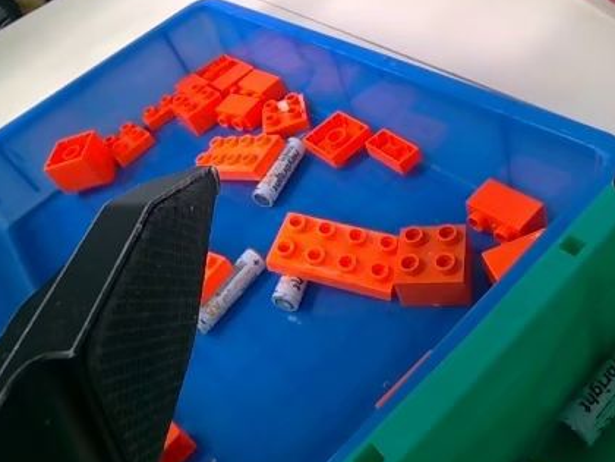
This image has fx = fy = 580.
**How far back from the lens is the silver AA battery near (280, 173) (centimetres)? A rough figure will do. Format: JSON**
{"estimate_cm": 34}

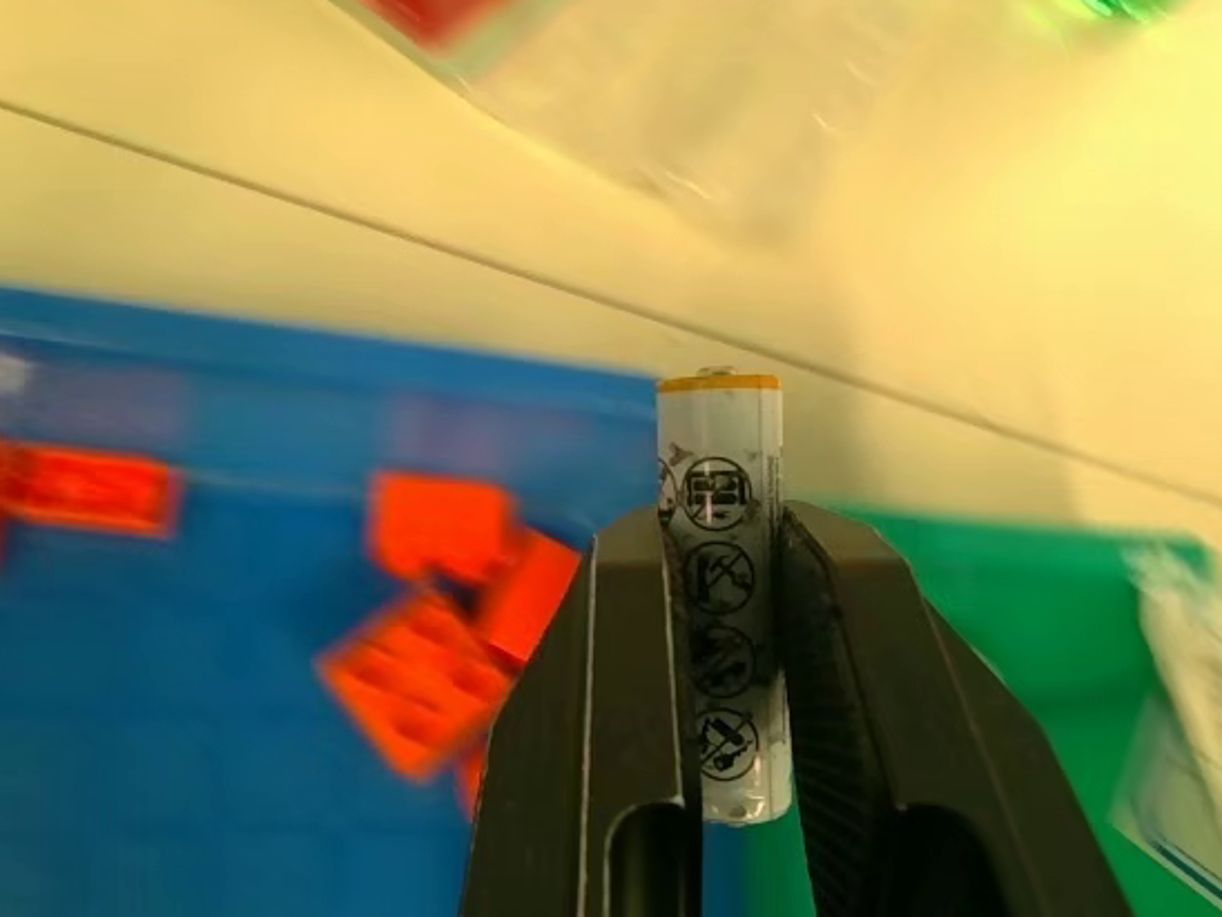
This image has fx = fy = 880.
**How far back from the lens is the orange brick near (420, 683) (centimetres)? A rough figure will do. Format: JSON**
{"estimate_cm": 21}

